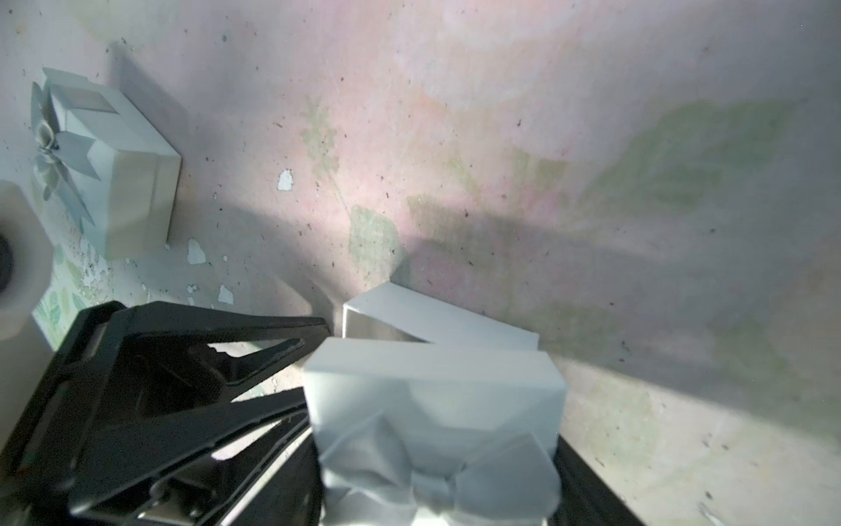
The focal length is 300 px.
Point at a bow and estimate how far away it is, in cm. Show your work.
Pixel: (503, 488)
Edges: (323, 469), (555, 469)
Apparent span = 555 - 323 = 232 px
True span ≈ 5.7 cm
Depth = focal length · true span / apparent span = 300 · 5.7 / 232 = 7.4 cm
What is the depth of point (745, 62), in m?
0.082
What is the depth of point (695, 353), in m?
0.101
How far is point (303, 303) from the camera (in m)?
0.171
